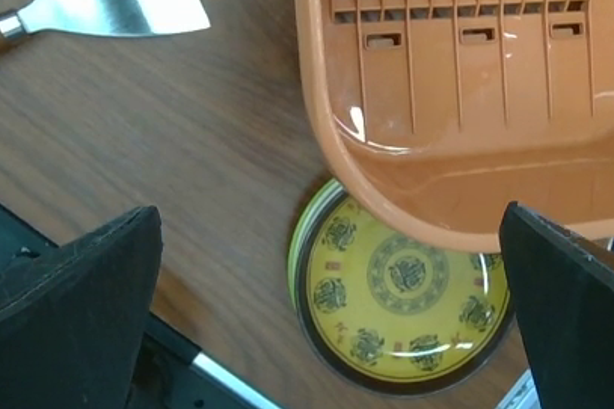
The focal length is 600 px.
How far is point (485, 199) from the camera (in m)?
0.292
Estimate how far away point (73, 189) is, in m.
0.369
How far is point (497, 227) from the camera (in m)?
0.244
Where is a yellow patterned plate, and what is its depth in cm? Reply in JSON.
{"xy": [402, 314], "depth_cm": 39.3}
